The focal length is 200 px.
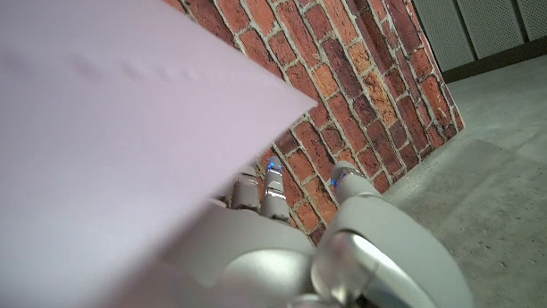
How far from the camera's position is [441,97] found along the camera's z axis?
0.71 m

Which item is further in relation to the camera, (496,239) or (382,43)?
(382,43)

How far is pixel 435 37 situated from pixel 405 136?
0.97 meters

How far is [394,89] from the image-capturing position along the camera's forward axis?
0.67m

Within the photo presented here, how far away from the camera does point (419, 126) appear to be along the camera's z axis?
2.288 feet

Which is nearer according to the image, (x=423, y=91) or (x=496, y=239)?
(x=496, y=239)

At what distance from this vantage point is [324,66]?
611mm

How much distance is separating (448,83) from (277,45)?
133.9cm

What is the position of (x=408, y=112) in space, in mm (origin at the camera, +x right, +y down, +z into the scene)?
(462, -128, 685)

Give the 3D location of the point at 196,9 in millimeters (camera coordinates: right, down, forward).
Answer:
(-200, -345, 530)

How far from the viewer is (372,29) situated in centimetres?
63.9

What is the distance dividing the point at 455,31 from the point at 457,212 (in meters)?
1.14

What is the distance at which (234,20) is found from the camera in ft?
1.81

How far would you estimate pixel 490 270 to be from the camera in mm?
373

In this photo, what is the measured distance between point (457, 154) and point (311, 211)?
1.835 ft

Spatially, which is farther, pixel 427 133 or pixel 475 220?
pixel 427 133

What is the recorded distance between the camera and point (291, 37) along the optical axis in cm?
58.6

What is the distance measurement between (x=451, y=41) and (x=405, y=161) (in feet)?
3.22

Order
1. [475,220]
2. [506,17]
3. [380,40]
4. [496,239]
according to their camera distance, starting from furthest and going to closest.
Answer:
[506,17] → [380,40] → [475,220] → [496,239]

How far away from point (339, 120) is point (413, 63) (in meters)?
0.32

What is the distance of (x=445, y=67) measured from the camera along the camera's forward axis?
1265 mm

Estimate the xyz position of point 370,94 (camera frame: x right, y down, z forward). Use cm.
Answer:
(31.2, -17.7, 64.9)

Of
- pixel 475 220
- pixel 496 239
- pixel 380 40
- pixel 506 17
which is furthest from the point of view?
pixel 506 17
